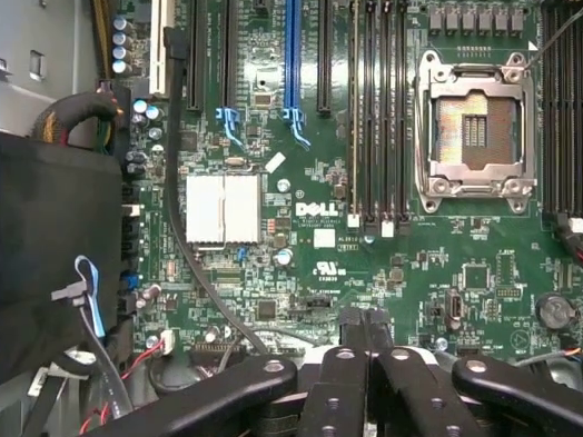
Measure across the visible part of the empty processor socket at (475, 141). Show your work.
Physical size ≈ 8.4 cm
Edge pixels: (475, 65), (475, 197)
Size in pixels = 197 − 65 = 132 px
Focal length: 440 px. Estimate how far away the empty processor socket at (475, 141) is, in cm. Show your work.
Depth = focal length × physical size ÷ size in pixels = 440 × 8.4 ÷ 132 = 28.0 cm
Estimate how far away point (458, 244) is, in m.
0.279
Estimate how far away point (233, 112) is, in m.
0.269
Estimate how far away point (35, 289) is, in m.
0.181
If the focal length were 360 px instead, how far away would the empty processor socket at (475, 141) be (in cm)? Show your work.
Depth = focal length × physical size ÷ size in pixels = 360 × 8.4 ÷ 132 = 22.9 cm
